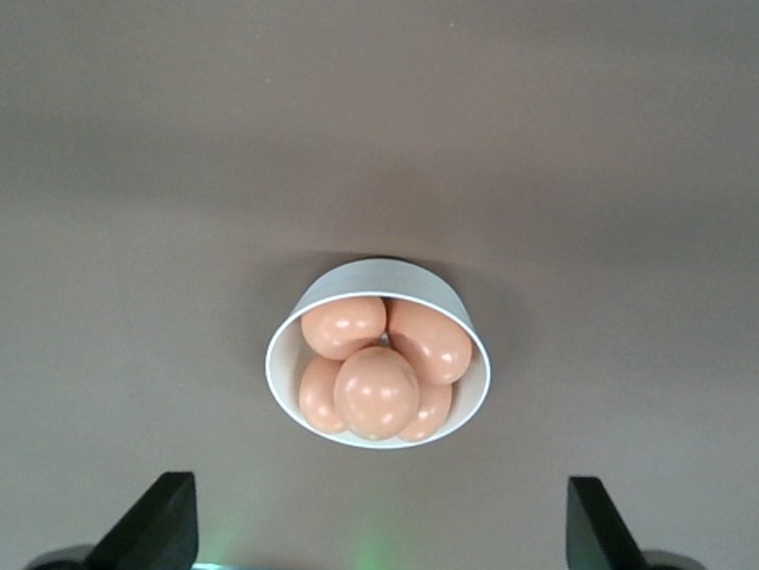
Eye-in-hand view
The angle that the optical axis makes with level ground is 51°.
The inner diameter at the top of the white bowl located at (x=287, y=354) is 11 centimeters.
